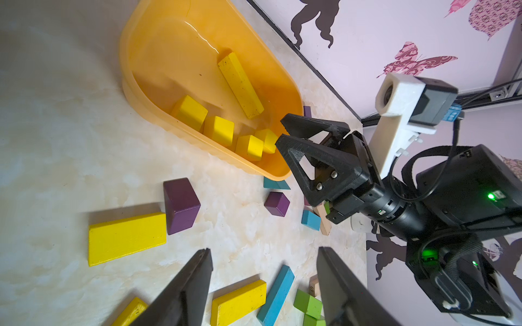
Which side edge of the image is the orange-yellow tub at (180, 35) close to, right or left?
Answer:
left
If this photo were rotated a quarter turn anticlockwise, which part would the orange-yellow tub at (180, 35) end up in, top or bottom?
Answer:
bottom
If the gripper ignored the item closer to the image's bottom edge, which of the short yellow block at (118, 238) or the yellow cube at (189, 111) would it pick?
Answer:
the yellow cube
